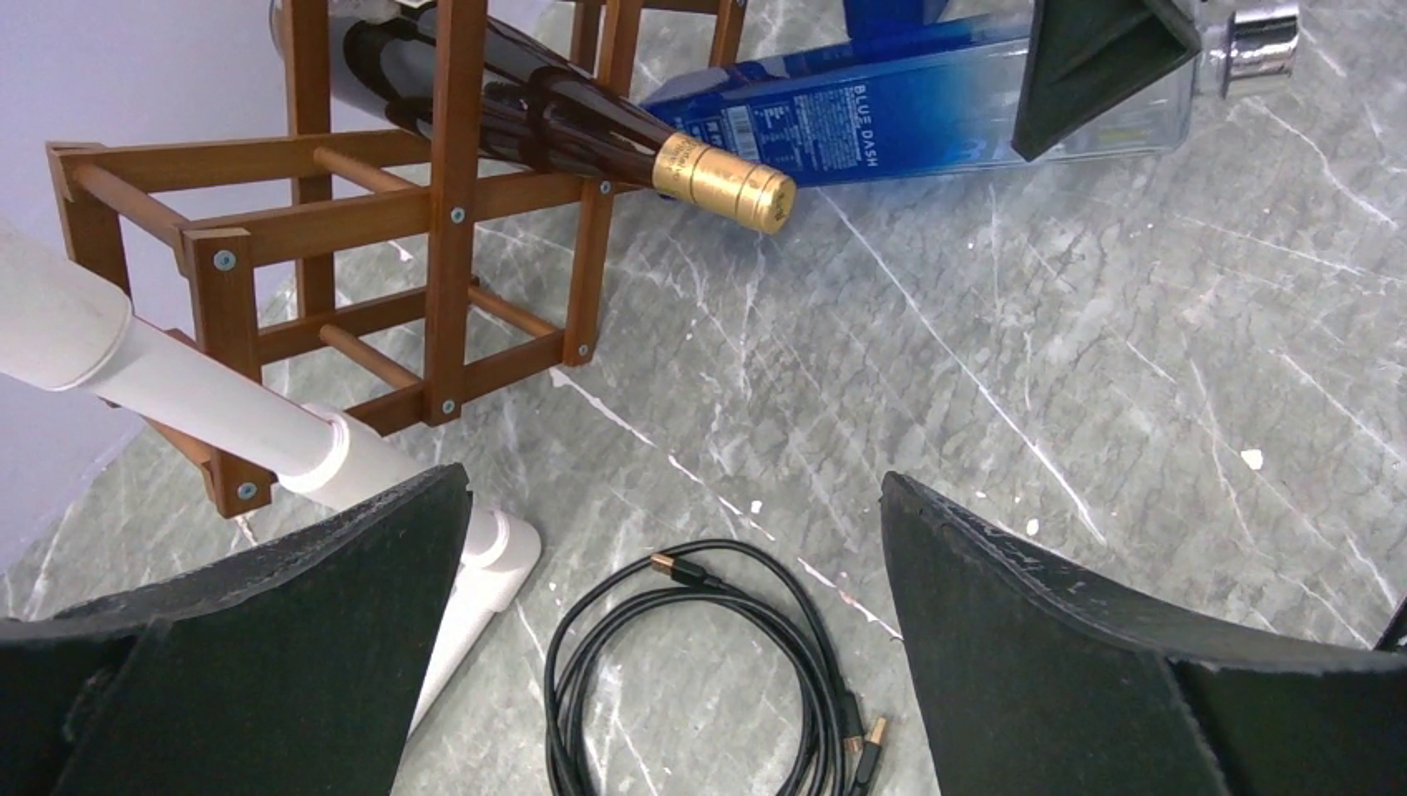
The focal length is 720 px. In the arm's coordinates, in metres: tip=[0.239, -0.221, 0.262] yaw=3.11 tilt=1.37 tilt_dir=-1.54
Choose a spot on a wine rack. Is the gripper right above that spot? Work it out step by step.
Wine rack: at (110, 181)
Going straight down, the gripper lands at: (824, 651)
Gap right in the image ~ -0.258 m
Gap up in the image ~ 0.162 m
Image right, in the arm's axes = (cos(yaw), sin(yaw)) = (cos(3.11), sin(3.11)) = (-1.000, 0.032)
Image up, in the arm's axes = (-sin(yaw), cos(yaw)) = (-0.032, -1.000)
Move = gap right * image right + gap up * image up = -0.258 * (-1.000, 0.032) + 0.162 * (-0.032, -1.000) = (0.253, -0.170) m
New position = tip + move = (0.239, -0.221) + (0.253, -0.170) = (0.492, -0.391) m
Length of the move = sqrt(0.253**2 + (-0.170)**2) = 0.305 m
Lined up (within 0.02 m)? 0.305 >= 0.02, so no
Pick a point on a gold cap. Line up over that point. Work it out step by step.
Gold cap: at (740, 189)
Going straight down, the gripper lands at: (824, 651)
Gap right in the image ~ -0.008 m
Gap up in the image ~ 0.181 m
Image right, in the arm's axes = (cos(yaw), sin(yaw)) = (cos(3.11), sin(3.11)) = (-1.000, 0.032)
Image up, in the arm's axes = (-sin(yaw), cos(yaw)) = (-0.032, -1.000)
Move = gap right * image right + gap up * image up = -0.008 * (-1.000, 0.032) + 0.181 * (-0.032, -1.000) = (0.002, -0.181) m
New position = tip + move = (0.239, -0.221) + (0.002, -0.181) = (0.241, -0.402) m
Length of the move = sqrt(0.002**2 + (-0.181)**2) = 0.181 m
Lined up already (within 0.02 m)? 0.181 >= 0.02, so no
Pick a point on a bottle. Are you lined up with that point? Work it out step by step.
Bottle: at (559, 125)
Going straight down, the gripper lands at: (824, 651)
Gap right in the image ~ -0.095 m
Gap up in the image ~ 0.230 m
Image right, in the arm's axes = (cos(yaw), sin(yaw)) = (cos(3.11), sin(3.11)) = (-1.000, 0.032)
Image up, in the arm's axes = (-sin(yaw), cos(yaw)) = (-0.032, -1.000)
Move = gap right * image right + gap up * image up = -0.095 * (-1.000, 0.032) + 0.230 * (-0.032, -1.000) = (0.088, -0.233) m
New position = tip + move = (0.239, -0.221) + (0.088, -0.233) = (0.327, -0.454) m
Length of the move = sqrt(0.088**2 + (-0.233)**2) = 0.249 m
Lined up (within 0.02 m)? 0.249 >= 0.02, so no
